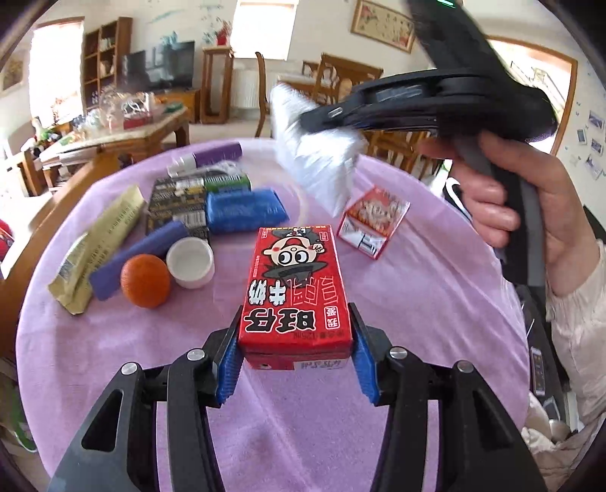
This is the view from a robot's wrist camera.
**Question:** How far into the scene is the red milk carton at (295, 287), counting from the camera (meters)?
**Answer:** 0.112 meters.

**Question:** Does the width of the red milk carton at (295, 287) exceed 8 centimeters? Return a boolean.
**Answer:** False

